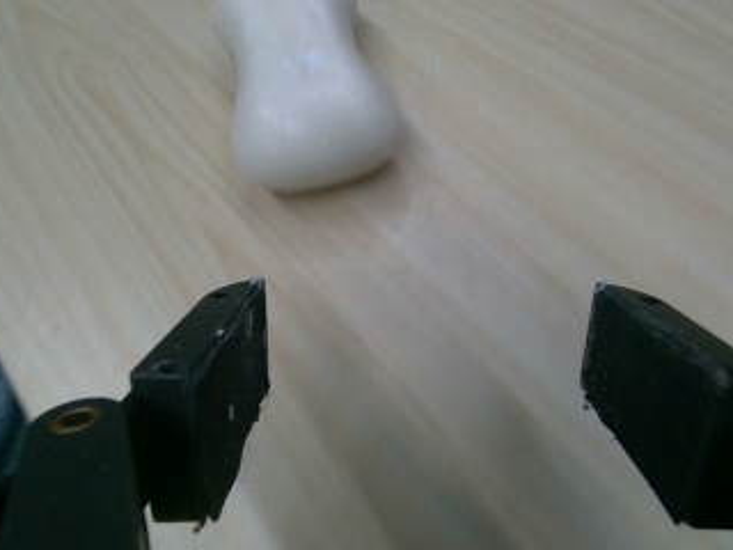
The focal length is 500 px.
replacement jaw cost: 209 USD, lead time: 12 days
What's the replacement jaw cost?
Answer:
209 USD
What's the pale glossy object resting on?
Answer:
It's resting on a light surface with a wood-grain pattern.
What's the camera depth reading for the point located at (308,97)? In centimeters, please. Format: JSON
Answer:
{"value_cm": 13.9}
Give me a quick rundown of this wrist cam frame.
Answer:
Two black gripper jaws are open at the lower left and right, over a light wood-grain surface. A smooth, off-white object with a rounded, flared end lies beyond them and is cut off by the top of the frame. A bit of something dark bluish shows at the left edge.
